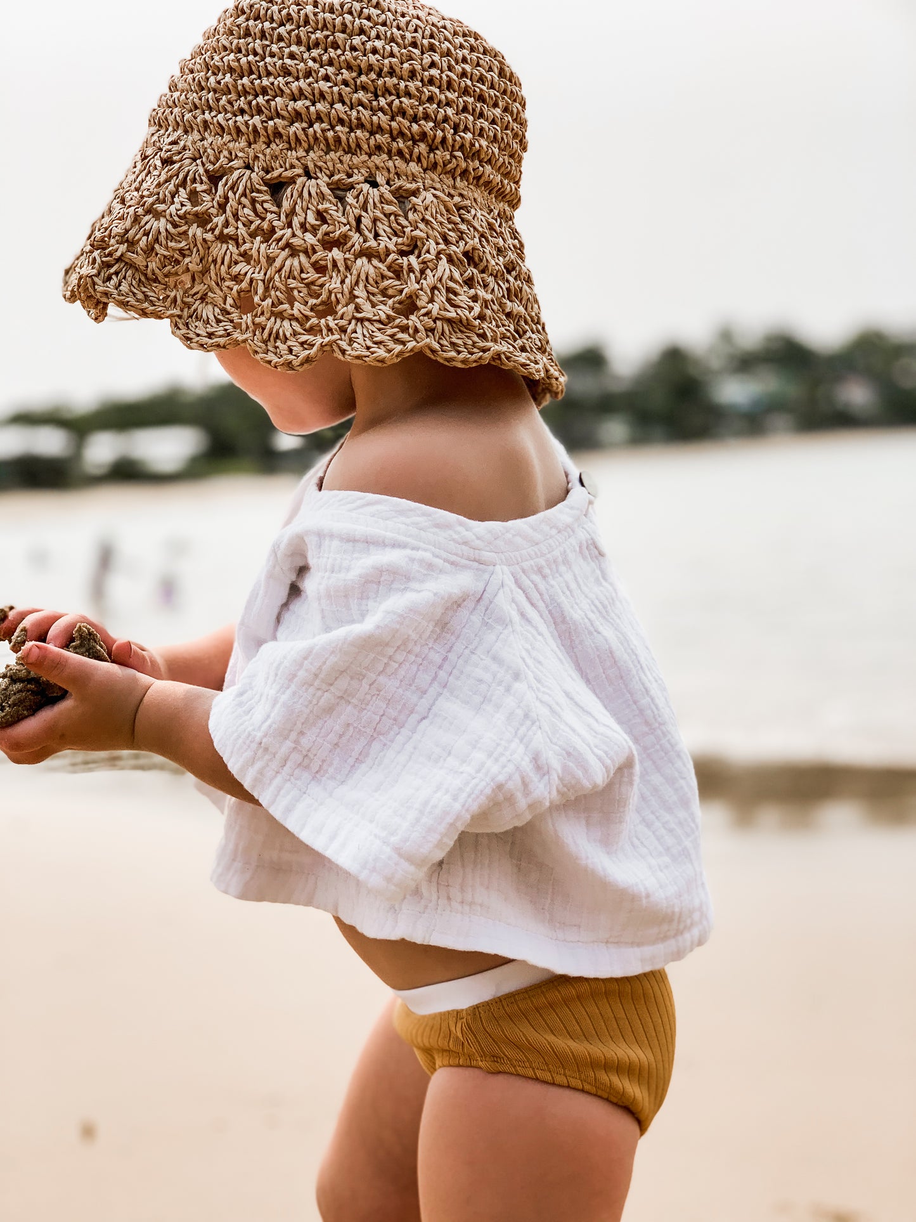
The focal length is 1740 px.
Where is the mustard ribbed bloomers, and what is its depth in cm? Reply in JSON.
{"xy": [563, 1037], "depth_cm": 85.6}
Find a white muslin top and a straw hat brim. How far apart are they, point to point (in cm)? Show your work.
White muslin top: pixel (461, 739), depth ≈ 77.5 cm
Straw hat brim: pixel (316, 264), depth ≈ 82.3 cm
Difference in the image plane ≈ 23.1 cm
Depth difference = 82.3 − 77.5 = 4.8 cm
Straight-line distance = √(difference in the image plane² + depth difference²) = √(23.1² + 4.8²) = 23.6 cm
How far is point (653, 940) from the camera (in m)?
0.869
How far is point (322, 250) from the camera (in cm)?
82.4
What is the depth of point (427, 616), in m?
0.782
